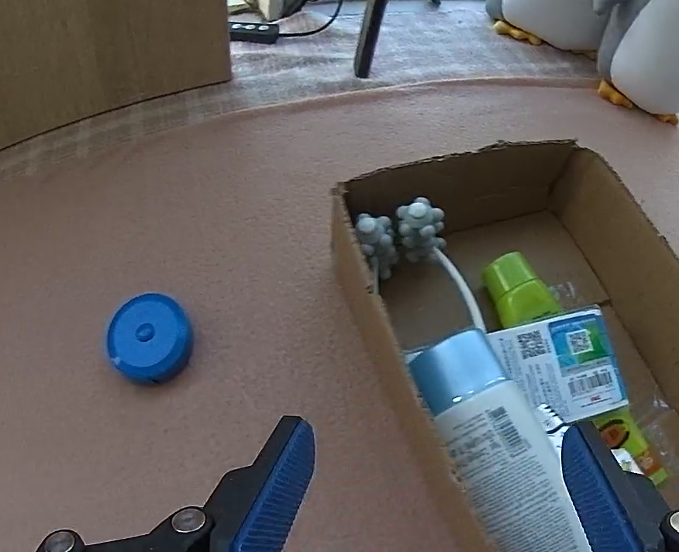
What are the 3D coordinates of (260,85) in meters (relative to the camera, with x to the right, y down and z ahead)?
(-0.073, -0.160, 0.380)

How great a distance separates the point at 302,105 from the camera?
0.363 m

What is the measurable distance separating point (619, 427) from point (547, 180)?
16.6cm

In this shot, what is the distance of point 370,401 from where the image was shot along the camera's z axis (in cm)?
24.2

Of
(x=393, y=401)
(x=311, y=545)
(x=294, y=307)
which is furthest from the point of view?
(x=294, y=307)

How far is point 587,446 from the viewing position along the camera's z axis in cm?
9.0

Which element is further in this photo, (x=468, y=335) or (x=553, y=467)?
(x=468, y=335)

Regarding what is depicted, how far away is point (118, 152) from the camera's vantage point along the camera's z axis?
0.333 meters

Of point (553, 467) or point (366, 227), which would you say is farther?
point (366, 227)

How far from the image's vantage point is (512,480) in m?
0.170

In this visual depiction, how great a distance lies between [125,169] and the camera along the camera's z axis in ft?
1.060

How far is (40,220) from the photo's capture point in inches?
11.71

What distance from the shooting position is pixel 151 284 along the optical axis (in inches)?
10.76

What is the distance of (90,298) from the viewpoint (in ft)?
0.874

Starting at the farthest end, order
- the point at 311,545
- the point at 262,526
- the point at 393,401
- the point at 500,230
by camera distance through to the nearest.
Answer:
the point at 500,230, the point at 393,401, the point at 311,545, the point at 262,526

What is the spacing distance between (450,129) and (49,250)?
31.1 cm

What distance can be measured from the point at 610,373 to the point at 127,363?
0.254m

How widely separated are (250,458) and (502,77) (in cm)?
38.4

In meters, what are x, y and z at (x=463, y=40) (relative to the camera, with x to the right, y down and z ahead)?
(0.121, -0.251, 0.449)

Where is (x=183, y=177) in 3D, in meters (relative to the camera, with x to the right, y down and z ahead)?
(-0.112, -0.068, 0.319)

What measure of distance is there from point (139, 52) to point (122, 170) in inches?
4.06

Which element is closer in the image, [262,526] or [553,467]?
[262,526]

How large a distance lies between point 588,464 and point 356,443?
0.157m
